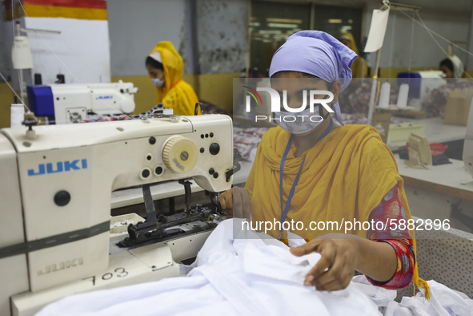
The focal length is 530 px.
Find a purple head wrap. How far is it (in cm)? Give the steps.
Position in the image: (315, 58)
Endpoints: (281, 46), (350, 71)
Size in the image = sqrt((350 - 281)**2 + (71 - 46)**2) = 73 px
Real size ~ 17.2 cm
Distance from the camera = focal length * real size / size in the image = 530 * 17.2 / 73 = 124.9 cm
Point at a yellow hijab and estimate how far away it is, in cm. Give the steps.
Position in the image: (326, 180)
Endpoints: (247, 180), (402, 180)
Size in the image = 402 - 247 = 155 px
Real size ~ 36.8 cm
Distance from the camera = focal length * real size / size in the image = 530 * 36.8 / 155 = 125.8 cm
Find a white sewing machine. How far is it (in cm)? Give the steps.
Position in the image: (81, 100)
Endpoints: (29, 103), (134, 97)
Size in the image = sqrt((134 - 29)**2 + (103 - 97)**2) = 105 px
Real size ~ 47.3 cm
Distance from the camera = focal length * real size / size in the image = 530 * 47.3 / 105 = 238.8 cm
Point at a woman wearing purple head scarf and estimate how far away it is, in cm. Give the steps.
Position in the image: (328, 175)
Endpoints: (282, 45), (374, 283)
Size in the image = sqrt((374 - 282)**2 + (283 - 45)**2) = 255 px
Real size ~ 59.9 cm
Distance from the camera = focal length * real size / size in the image = 530 * 59.9 / 255 = 124.5 cm
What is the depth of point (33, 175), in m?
1.098
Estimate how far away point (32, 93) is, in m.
2.220
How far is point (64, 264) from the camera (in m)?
1.161
